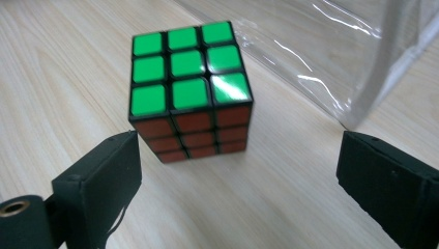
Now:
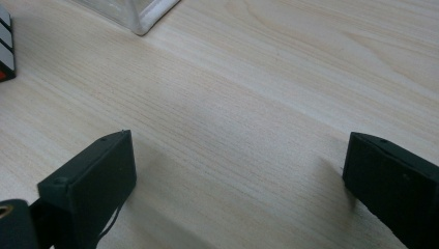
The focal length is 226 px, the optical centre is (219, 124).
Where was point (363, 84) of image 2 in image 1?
out of view
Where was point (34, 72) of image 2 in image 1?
[260, 148]
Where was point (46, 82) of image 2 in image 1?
[271, 161]
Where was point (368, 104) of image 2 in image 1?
out of view
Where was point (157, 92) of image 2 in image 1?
hidden
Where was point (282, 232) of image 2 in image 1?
out of view
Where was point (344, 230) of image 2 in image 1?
out of view
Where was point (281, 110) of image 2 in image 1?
out of view
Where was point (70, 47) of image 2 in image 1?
[286, 128]
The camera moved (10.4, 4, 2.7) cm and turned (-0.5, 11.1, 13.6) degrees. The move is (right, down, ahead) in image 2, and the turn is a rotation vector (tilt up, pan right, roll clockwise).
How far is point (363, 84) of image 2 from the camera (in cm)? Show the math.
Match in image 1: out of view, so can't triangulate
Depth: about 12.3 cm
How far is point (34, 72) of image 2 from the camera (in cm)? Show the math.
Match in image 1: (260, 148)
Lens distortion: small
Without the rotation = (260, 148) rotated by (0.5, -11.1, -13.6) degrees = (220, 141)
Parallax in x = 220 - 34 = 186 px
Pixels from centre = 220 - 219 = 1 px
Depth = (focal length * move right - pixels from centre * move ahead) / parallax = (226 * 10.4 - 1 * 2.7) / 186 = (2350.4 - 2.7) / 186 = 2347.7 / 186 = 12.6 cm
